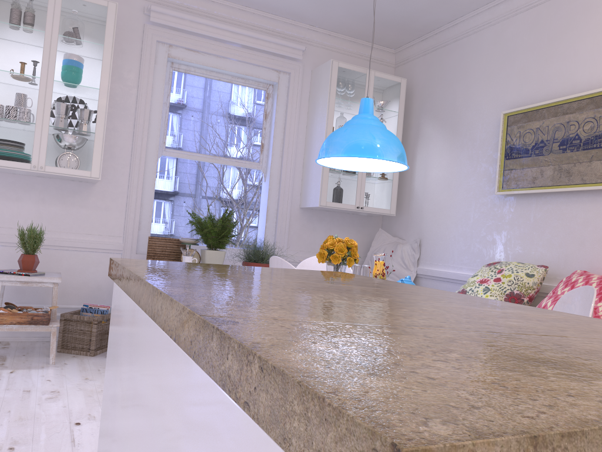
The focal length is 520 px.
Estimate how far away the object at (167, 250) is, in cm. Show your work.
Opposite edges: (148, 243), (184, 246)
Real size ≈ 28.9 cm
Apparent size = sqrt((184 - 148)^2 + (246 - 243)^2) = 36 px
Distance from the camera = focal length * real size / apparent size = 520 * 28.9 / 36 = 417.4 cm
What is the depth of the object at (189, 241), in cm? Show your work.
Opposite edges: (179, 240), (199, 241)
Real size ≈ 15.5 cm
Apparent size = sqrt((199 - 179)^2 + (241 - 240)^2) = 20 px
Distance from the camera = focal length * real size / apparent size = 520 * 15.5 / 20 = 403.0 cm
